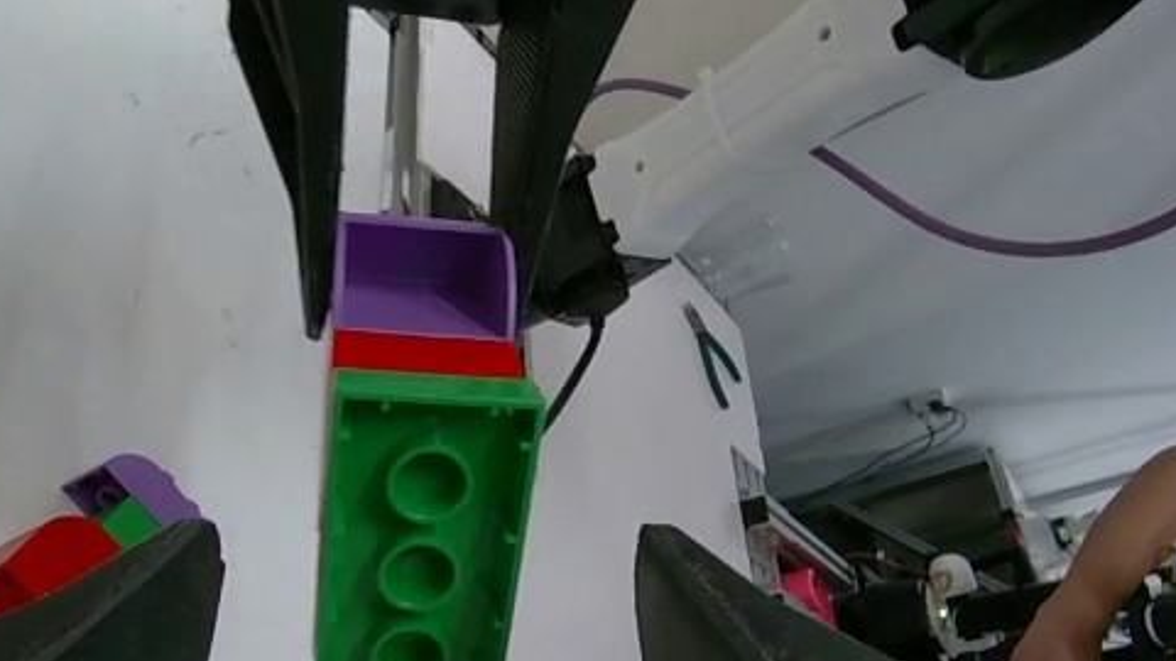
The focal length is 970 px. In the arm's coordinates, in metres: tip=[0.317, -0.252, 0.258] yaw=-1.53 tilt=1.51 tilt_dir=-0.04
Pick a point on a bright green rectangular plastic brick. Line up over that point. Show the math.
Bright green rectangular plastic brick: at (434, 456)
Spot straight below the gripper: (422, 543)
Gap right in the image ≈ -0.010 m
Gap up in the image ≈ 0.006 m
Image right, in the arm's axes = (cos(yaw), sin(yaw)) = (cos(-1.53), sin(-1.53)) = (0.041, -0.999)
Image up, in the arm's axes = (-sin(yaw), cos(yaw)) = (0.999, 0.041)
Move = gap right × image right + gap up × image up = -0.010 × (0.041, -0.999) + 0.006 × (0.999, 0.041) = (0.006, 0.010) m
New position = tip + move = (0.317, -0.252) + (0.006, 0.010) = (0.323, -0.242) m
Distance to move = √(0.006² + 0.010²) = 0.012 m
Lined up before moving (within 0.02 m)? 0.012 < 0.02, so yes
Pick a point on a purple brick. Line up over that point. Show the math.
Purple brick: at (417, 277)
Spot straight below the gripper: (422, 543)
Gap right in the image ≈ -0.001 m
Gap up in the image ≈ 0.056 m
Image right, in the arm's axes = (cos(yaw), sin(yaw)) = (cos(-1.53), sin(-1.53)) = (0.041, -0.999)
Image up, in the arm's axes = (-sin(yaw), cos(yaw)) = (0.999, 0.041)
Move = gap right × image right + gap up × image up = -0.001 × (0.041, -0.999) + 0.056 × (0.999, 0.041) = (0.056, 0.003) m
New position = tip + move = (0.317, -0.252) + (0.056, 0.003) = (0.373, -0.249) m
Distance to move = √(0.056² + 0.003²) = 0.056 m
Lined up before moving (within 0.02 m)? 0.056 ≥ 0.02, so no
